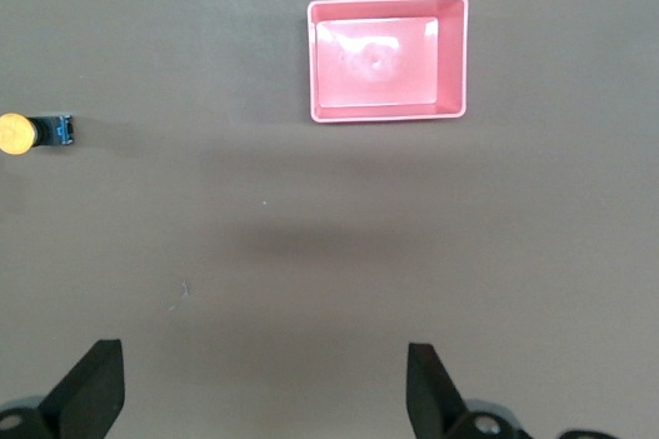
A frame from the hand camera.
The sideways correction needed to align the end effector with the pink box at (452, 53) is 6.3 in to the right.
Measured in the wrist cam image, the pink box at (452, 53)'s vertical distance from the end effector's aim line is 5.8 in up.
The gripper-frame move from the fingertips to the yellow button at (14, 131) is 10.1 in to the left, 2.8 in up and 11.7 in forward.
The fingertips would draw level with the pink box at (452, 53) after a forward move of 12.7 in.
